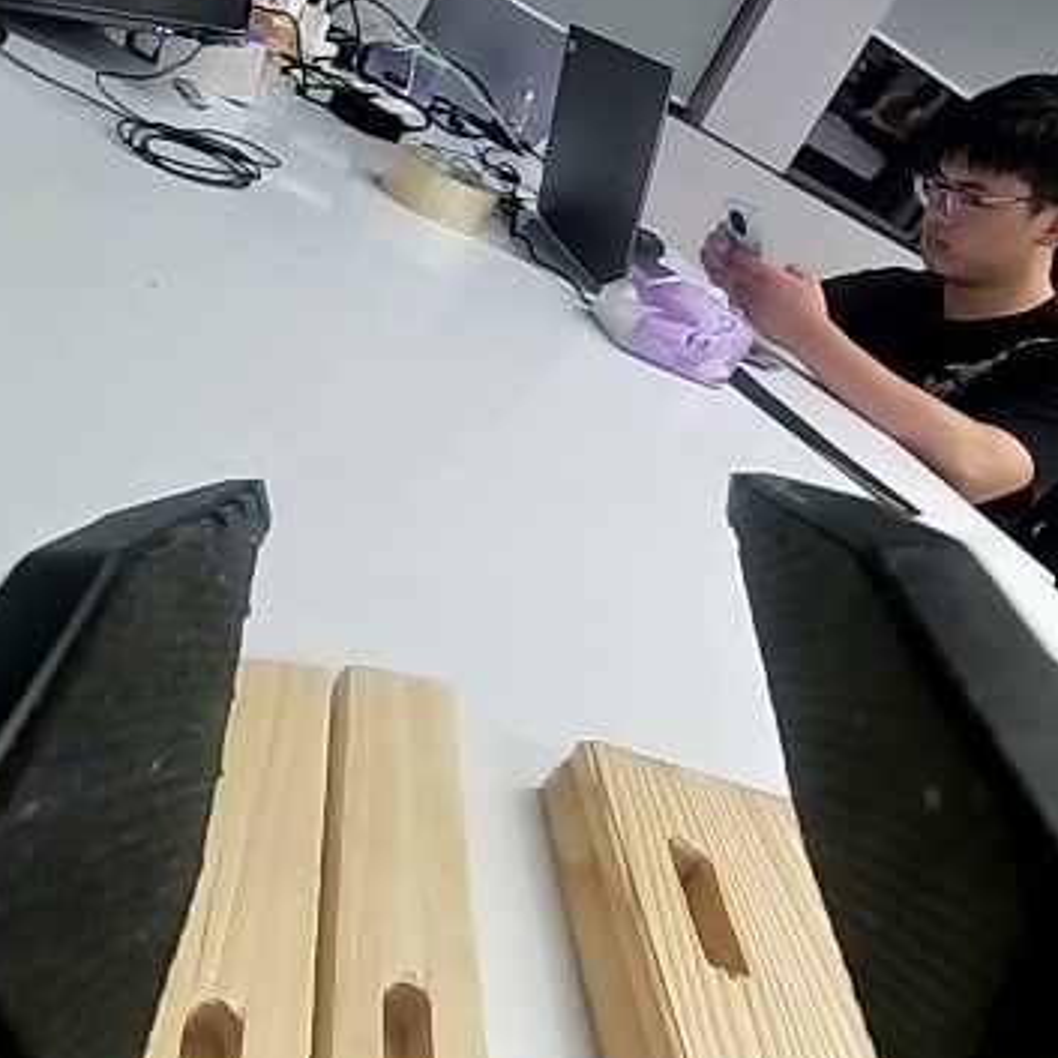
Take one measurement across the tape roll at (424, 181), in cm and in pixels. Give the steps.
Real size ≈ 10.7 cm
Edge pixels: (391, 163), (490, 212)
Size in pixels = sqrt((490 - 391)^2 + (212 - 163)^2) = 110 px
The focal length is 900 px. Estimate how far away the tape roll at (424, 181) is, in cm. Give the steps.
Depth = focal length * real size / size in pixels = 900 * 10.7 / 110 = 87.5 cm
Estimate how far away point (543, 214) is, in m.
1.179
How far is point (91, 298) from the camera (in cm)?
40.3
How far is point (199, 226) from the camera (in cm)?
55.2
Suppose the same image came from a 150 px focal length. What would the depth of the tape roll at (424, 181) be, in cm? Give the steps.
Depth = focal length * real size / size in pixels = 150 * 10.7 / 110 = 14.6 cm
